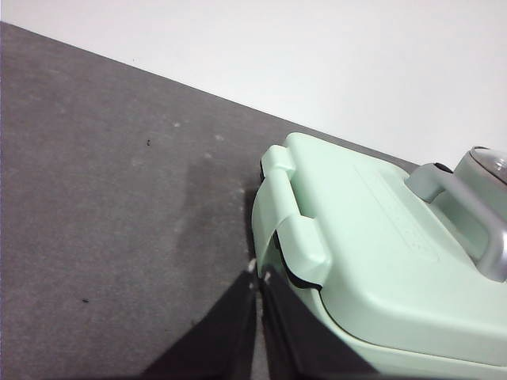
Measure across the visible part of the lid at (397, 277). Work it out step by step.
True size ≈ 21.5 cm
Edge pixels: (291, 160), (474, 361)
Apparent size = √((474 − 291)² + (361 − 160)²) = 272 px
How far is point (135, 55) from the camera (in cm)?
64.8
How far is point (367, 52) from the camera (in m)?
0.696
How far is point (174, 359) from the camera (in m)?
0.071
